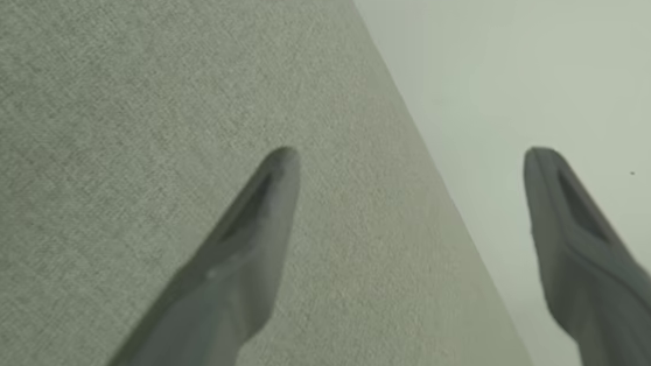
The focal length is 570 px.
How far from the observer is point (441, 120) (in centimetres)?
68.4

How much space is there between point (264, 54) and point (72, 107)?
0.395 ft

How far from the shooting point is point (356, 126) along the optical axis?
1.258ft

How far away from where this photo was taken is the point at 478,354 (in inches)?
20.20

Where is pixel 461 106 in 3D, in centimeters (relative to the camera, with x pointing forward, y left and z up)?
(66.8, -16.5, 9.2)

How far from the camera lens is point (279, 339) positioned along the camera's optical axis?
10.00 inches

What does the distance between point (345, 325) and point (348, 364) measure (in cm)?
1.9

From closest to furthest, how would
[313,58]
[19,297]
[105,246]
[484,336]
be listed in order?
[19,297]
[105,246]
[313,58]
[484,336]

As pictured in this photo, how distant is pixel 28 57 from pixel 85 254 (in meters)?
0.06

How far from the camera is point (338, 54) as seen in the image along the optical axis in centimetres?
38.5

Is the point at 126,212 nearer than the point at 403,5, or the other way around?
the point at 126,212

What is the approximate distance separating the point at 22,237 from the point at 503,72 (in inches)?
22.22

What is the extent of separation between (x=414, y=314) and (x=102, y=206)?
0.25 metres

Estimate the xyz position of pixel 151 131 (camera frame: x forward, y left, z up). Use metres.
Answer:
(0.216, 0.062, 0.019)

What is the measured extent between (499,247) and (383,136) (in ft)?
1.48

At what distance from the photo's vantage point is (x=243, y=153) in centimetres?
25.9

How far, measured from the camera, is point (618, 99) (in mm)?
631

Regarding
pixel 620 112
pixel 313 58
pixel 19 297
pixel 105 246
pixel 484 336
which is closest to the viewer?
pixel 19 297

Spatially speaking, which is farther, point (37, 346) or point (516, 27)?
point (516, 27)

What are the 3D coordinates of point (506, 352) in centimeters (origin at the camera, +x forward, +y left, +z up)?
(62.5, -20.4, -19.1)

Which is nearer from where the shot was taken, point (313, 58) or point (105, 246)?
point (105, 246)

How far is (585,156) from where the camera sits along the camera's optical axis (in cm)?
68.5

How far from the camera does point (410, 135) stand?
0.50 m
